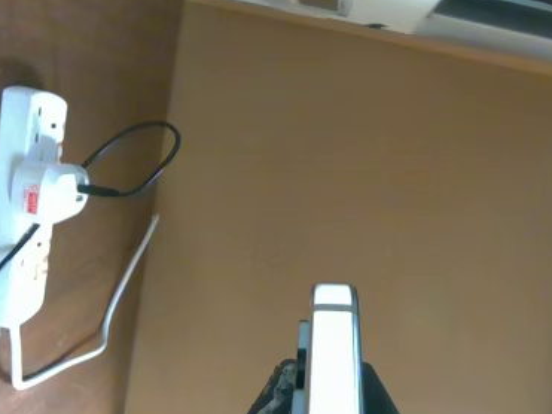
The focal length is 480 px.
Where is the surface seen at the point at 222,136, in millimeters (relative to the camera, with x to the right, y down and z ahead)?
(-87, -118, 829)

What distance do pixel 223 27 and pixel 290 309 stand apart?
0.484 m

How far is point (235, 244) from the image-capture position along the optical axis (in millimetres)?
847

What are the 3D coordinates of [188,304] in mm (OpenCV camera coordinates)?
(-152, 172, 874)

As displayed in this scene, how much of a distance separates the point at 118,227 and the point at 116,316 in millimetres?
161

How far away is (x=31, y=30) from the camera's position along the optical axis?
43.7cm

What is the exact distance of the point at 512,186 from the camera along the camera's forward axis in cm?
76.2

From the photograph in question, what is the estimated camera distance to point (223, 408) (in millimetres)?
888

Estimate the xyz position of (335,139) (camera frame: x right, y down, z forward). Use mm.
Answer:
(100, -112, 798)

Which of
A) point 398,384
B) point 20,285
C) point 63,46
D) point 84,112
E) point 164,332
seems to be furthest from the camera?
point 164,332

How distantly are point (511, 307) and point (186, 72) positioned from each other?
0.676 m

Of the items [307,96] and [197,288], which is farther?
[197,288]

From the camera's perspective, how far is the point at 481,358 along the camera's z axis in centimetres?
79.7

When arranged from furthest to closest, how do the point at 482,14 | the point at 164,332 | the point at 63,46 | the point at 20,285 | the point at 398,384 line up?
the point at 164,332, the point at 398,384, the point at 482,14, the point at 63,46, the point at 20,285

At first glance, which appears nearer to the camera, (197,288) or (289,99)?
(289,99)

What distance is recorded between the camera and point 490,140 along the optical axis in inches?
29.91

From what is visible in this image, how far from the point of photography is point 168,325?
0.886m

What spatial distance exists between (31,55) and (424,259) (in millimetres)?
620

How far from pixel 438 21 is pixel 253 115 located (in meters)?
0.335

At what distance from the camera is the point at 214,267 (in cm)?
85.7

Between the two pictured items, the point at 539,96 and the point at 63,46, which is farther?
the point at 539,96

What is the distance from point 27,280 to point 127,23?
33.3 centimetres

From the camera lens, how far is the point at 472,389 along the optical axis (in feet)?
2.639
